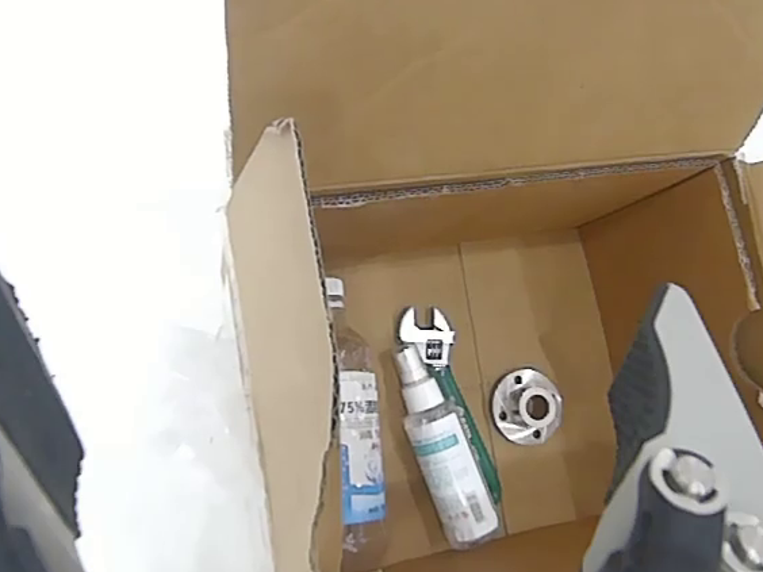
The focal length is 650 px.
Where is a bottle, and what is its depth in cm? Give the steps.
Pixel: (434, 425)
Edge pixels: (404, 346), (481, 541)
Apparent size = sqrt((481 - 404)**2 + (541 - 346)**2) = 210 px
Real size ~ 14.2 cm
Distance = focal length * real size / apparent size = 650 * 14.2 / 210 = 44.0 cm
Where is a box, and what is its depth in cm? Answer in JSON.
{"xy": [506, 137], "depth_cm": 33.1}
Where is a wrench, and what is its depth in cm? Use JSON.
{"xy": [434, 336], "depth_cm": 48.0}
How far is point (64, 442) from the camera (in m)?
0.106
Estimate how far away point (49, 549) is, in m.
0.083
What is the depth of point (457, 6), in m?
0.270
